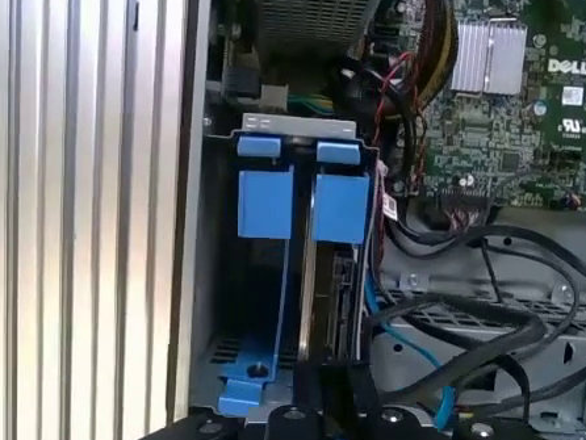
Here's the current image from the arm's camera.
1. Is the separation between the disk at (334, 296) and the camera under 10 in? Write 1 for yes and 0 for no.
1
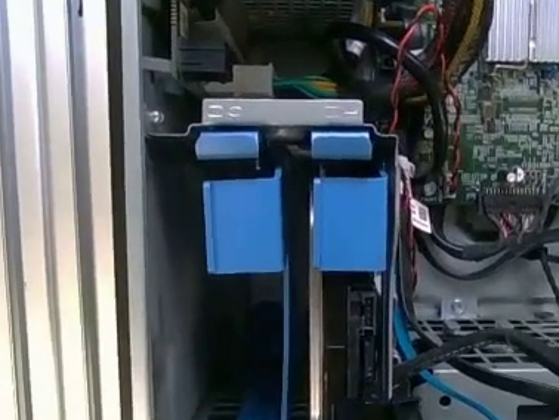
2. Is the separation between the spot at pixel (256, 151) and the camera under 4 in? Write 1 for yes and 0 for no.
0
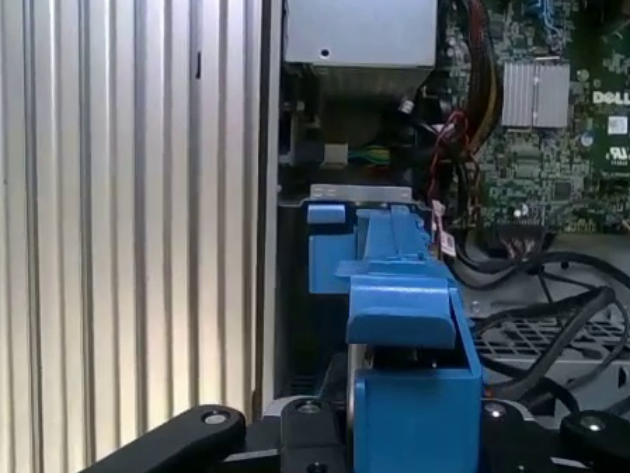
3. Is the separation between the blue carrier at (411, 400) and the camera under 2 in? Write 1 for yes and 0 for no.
0
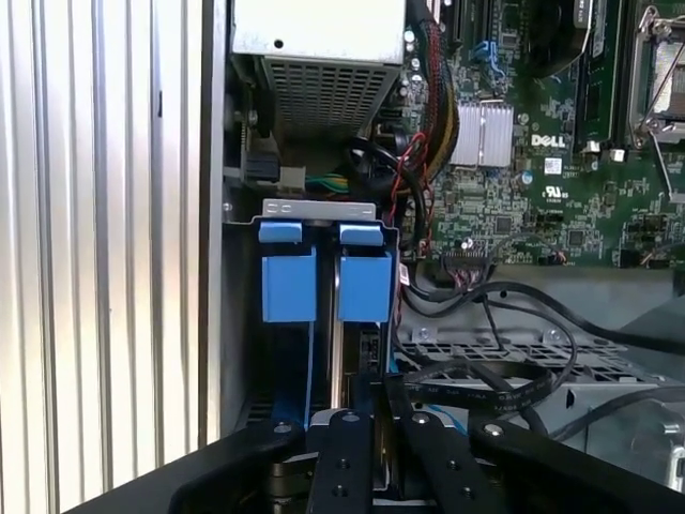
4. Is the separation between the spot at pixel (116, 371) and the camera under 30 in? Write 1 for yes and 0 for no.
1
